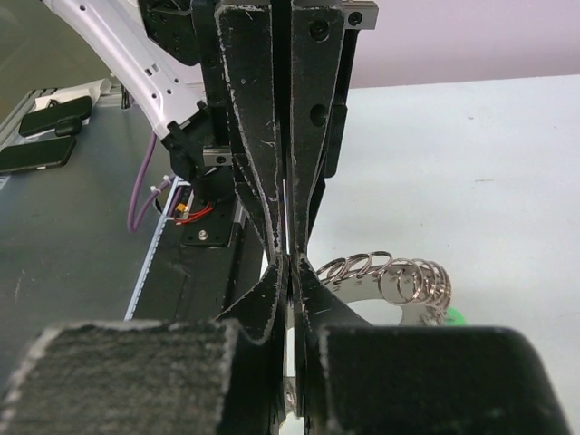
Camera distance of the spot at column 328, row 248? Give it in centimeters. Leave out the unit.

48.3

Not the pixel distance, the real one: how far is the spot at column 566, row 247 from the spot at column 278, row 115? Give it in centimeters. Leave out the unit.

45.8

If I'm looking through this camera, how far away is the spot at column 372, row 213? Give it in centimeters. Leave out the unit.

50.9

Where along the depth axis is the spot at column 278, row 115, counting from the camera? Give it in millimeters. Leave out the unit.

157

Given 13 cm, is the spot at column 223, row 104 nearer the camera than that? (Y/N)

N

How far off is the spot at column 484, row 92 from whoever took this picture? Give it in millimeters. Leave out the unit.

632

